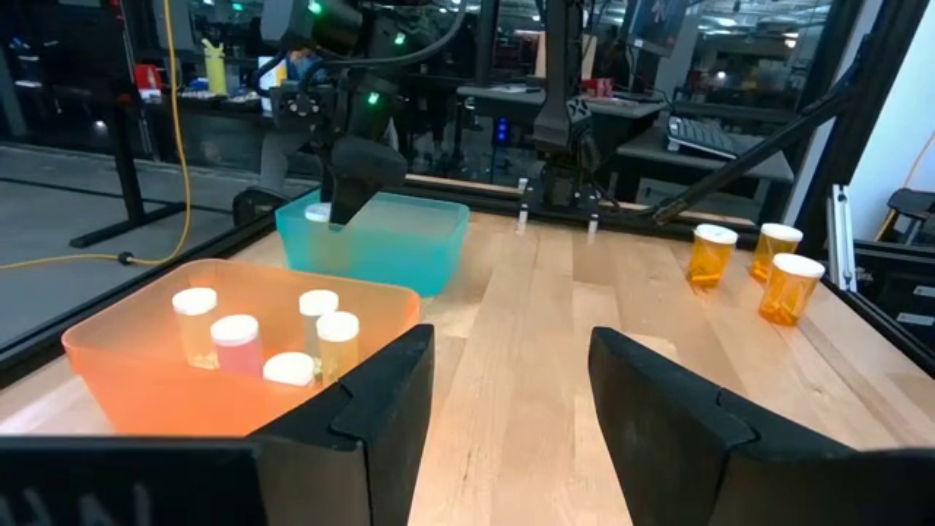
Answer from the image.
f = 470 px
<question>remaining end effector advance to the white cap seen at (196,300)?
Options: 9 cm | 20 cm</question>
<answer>20 cm</answer>
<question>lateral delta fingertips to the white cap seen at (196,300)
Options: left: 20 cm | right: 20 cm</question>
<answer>left: 20 cm</answer>
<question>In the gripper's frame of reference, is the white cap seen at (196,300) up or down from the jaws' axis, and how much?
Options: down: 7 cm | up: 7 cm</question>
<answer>down: 7 cm</answer>
